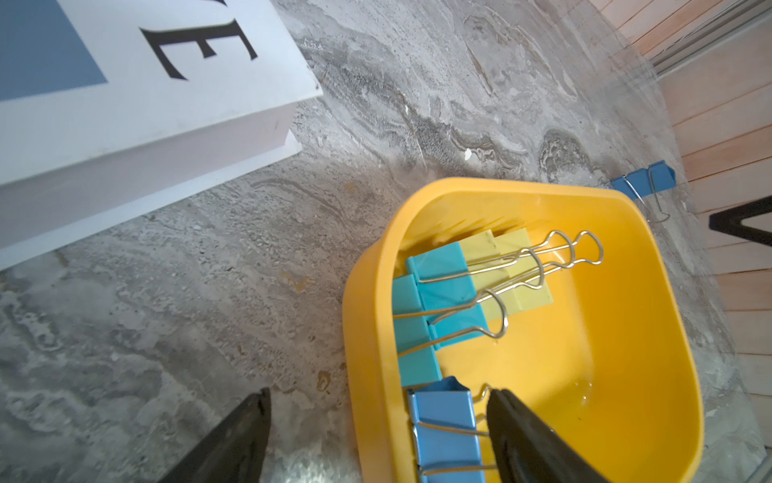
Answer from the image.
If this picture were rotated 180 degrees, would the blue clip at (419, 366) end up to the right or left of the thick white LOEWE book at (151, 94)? left
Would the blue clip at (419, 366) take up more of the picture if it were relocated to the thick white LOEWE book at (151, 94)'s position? yes
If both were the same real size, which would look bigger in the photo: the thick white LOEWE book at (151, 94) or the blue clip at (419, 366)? the thick white LOEWE book
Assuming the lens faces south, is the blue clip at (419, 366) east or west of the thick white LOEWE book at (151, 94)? west
